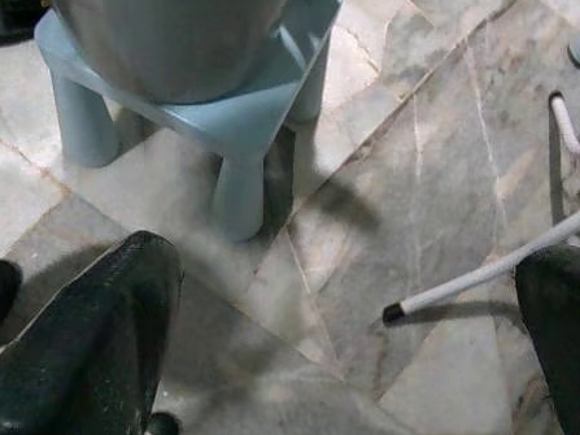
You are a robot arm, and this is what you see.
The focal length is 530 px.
Input: Could you tell me how far apart the marble floor at pixel <413, 261> and the spot at <457, 22> really are?
Output: about 0.499m
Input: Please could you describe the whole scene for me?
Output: The camera looks down at a grey, veined marble floor, where a small light blue stool holds a rounded grey container. On the right, white tubes with dark end caps rest on the floor, looking like the legs of a rack or stand. Dark gripper fingers reach in from the lower left and lower right.
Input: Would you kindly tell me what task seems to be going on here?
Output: Unclear; the gripper isn't visibly holding anything.
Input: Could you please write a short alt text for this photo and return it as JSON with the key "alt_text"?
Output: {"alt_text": "A rounded grey container on a small light blue stool, with a white tubular leg nearby on a marble floor and dark gripper fingers in the foreground."}
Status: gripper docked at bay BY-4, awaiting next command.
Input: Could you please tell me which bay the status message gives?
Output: Bay BY-4
